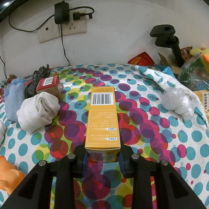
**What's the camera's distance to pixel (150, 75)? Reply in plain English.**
From where the picture was taken, pixel (150, 75) is about 20.6 centimeters away.

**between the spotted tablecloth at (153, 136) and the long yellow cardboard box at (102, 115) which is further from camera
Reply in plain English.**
Comparing the long yellow cardboard box at (102, 115) and the spotted tablecloth at (153, 136), the more distant object is the spotted tablecloth.

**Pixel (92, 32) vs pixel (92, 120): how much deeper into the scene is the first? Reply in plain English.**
Behind pixel (92, 120), at a greater camera distance, sits pixel (92, 32), by 15.0 centimeters.

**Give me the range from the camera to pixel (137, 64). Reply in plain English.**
Pixel (137, 64) has a depth from the camera of 31.0 centimeters.

